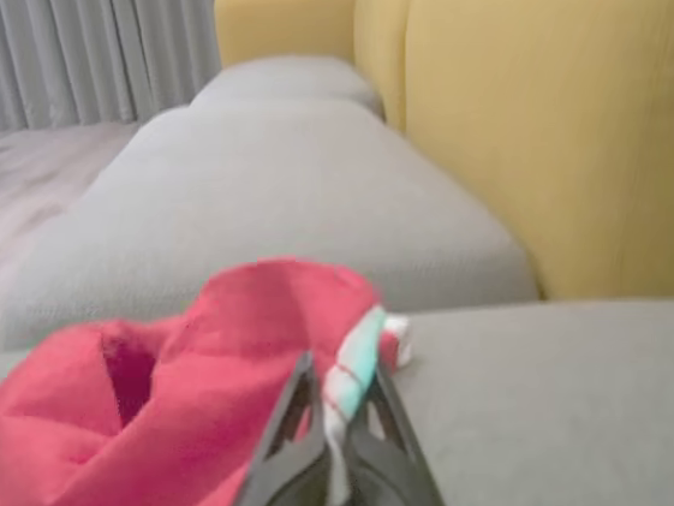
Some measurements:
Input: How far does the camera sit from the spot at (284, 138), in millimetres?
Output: I'd say 995 millimetres.
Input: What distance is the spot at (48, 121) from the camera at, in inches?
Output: The depth is 138.7 inches.
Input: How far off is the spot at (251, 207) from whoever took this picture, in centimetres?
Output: 67.8 centimetres from the camera.
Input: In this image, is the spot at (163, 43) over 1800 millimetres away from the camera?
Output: Yes
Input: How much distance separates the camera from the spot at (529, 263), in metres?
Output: I'd say 0.663 metres.
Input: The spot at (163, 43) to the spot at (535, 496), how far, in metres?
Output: Looks like 3.579 metres.
